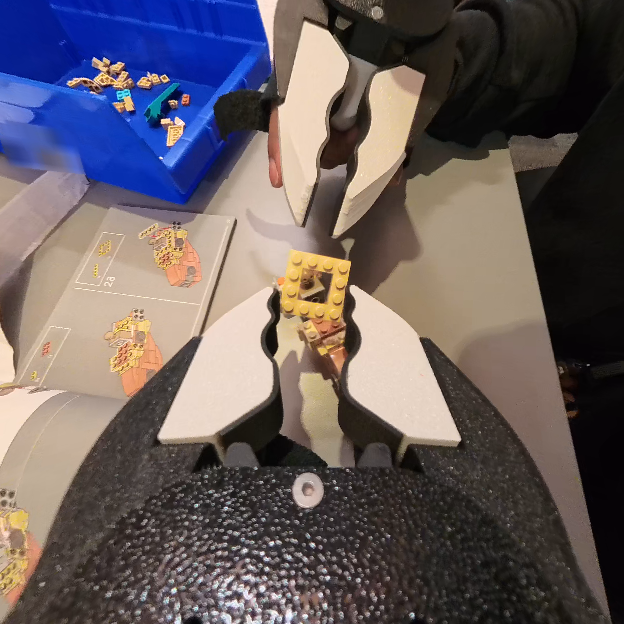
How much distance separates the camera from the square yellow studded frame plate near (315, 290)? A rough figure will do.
About 0.13 m.
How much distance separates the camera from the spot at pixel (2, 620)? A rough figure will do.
About 0.13 m.
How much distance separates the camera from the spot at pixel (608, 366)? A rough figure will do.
About 0.18 m.
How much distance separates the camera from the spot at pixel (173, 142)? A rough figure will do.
About 0.29 m.
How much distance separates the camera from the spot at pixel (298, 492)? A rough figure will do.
About 0.05 m.
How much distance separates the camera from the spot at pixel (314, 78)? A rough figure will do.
About 0.13 m.
